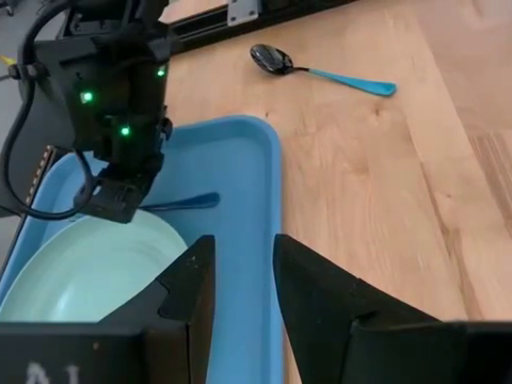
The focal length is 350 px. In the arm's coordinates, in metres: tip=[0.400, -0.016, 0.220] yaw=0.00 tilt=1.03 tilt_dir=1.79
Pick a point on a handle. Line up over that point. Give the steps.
Handle: pixel (189, 201)
Spot straight below the gripper: (323, 376)
Offset right in the picture ~ -0.121 m
Offset up in the picture ~ 0.197 m
Picture right, in the arm's axes = (cos(yaw), sin(yaw)) = (cos(0.00), sin(0.00)) = (1.000, 0.000)
Picture up, in the arm's axes = (-sin(yaw), cos(yaw)) = (0.000, 1.000)
Move = offset right * picture right + offset up * picture up = -0.121 * (1.000, 0.000) + 0.197 * (0.000, 1.000) = (-0.121, 0.197) m
New position = tip + move = (0.400, -0.016) + (-0.121, 0.197) = (0.279, 0.181) m
Length of the move = sqrt((-0.121)**2 + 0.197**2) = 0.231 m
Already lined up (within 0.02 m)? 0.231 >= 0.02, so no
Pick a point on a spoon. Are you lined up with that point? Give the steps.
Spoon: pixel (356, 82)
Spot straight below the gripper: (323, 376)
Offset right in the picture ~ 0.100 m
Offset up in the picture ~ 0.309 m
Picture right, in the arm's axes = (cos(yaw), sin(yaw)) = (cos(0.00), sin(0.00)) = (1.000, 0.000)
Picture up, in the arm's axes = (-sin(yaw), cos(yaw)) = (0.000, 1.000)
Move = offset right * picture right + offset up * picture up = 0.100 * (1.000, 0.000) + 0.309 * (0.000, 1.000) = (0.100, 0.309) m
New position = tip + move = (0.400, -0.016) + (0.100, 0.309) = (0.500, 0.293) m
Length of the move = sqrt(0.100**2 + 0.309**2) = 0.325 m
Lined up (within 0.02 m)? 0.325 >= 0.02, so no
